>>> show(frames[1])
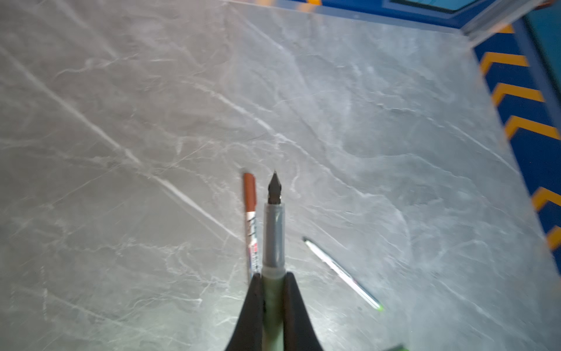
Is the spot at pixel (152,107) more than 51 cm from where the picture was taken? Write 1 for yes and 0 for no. 0
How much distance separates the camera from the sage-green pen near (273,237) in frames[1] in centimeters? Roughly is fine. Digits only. 9
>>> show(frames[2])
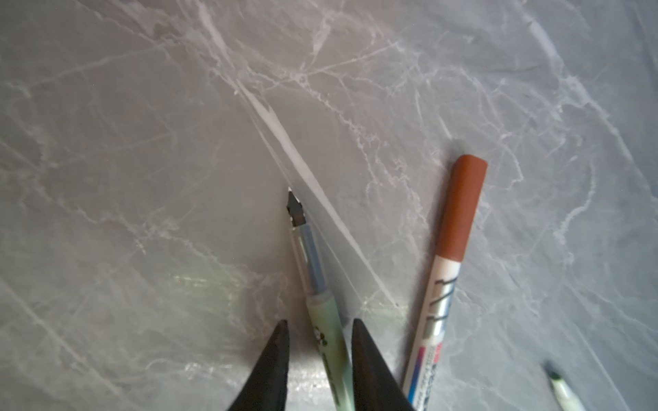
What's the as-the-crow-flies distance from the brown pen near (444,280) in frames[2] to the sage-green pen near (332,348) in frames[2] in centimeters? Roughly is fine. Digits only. 5
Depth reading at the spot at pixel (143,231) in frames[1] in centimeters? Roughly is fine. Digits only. 20
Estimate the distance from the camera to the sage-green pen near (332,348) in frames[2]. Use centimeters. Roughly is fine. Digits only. 9
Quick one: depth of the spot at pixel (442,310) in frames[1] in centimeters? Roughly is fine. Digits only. 29
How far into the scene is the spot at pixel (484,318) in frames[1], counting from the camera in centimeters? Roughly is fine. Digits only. 31
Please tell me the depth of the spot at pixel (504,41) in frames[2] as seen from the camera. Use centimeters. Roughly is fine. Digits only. 11
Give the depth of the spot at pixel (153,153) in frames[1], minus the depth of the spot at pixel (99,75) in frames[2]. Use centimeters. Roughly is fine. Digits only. 12
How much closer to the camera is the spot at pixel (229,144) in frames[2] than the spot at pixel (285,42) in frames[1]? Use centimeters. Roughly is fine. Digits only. 20
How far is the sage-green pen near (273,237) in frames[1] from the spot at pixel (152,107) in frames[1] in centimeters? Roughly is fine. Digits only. 21
